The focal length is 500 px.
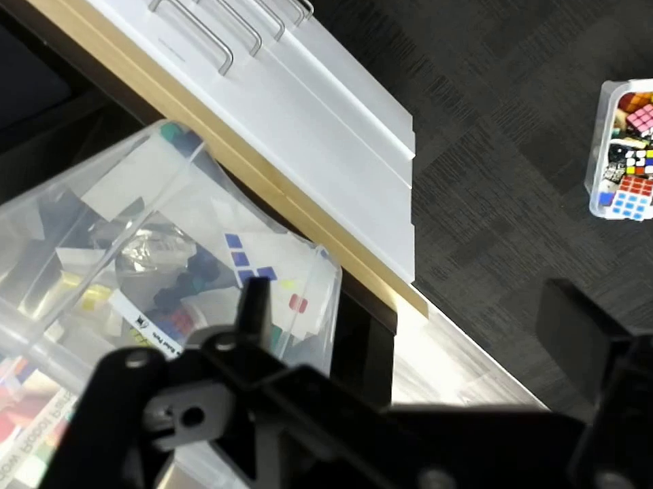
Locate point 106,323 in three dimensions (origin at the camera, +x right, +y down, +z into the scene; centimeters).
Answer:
(-12.2, 4.4, 27.4)

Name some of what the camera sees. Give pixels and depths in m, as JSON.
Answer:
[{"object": "floor", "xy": [456, 263], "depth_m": 1.558}]

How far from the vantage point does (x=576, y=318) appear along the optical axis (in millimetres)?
141

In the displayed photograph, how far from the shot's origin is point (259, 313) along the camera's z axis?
13.1 centimetres

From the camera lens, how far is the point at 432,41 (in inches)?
49.61

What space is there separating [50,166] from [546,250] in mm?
1397

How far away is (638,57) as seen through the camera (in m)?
1.208

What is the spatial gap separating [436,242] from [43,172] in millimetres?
1257

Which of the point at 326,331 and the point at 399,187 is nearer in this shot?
the point at 326,331

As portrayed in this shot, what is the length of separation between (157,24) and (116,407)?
56.6 cm

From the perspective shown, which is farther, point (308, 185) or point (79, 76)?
point (308, 185)

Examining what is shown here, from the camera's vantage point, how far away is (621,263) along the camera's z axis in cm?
148.2

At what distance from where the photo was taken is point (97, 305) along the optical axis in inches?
10.88

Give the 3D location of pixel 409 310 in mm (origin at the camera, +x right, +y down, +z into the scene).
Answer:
(94, 75, 575)

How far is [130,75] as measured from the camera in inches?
19.06

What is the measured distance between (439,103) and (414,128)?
9.1cm

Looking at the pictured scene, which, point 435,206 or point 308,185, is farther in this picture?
point 435,206

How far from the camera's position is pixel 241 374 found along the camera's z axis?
103 millimetres
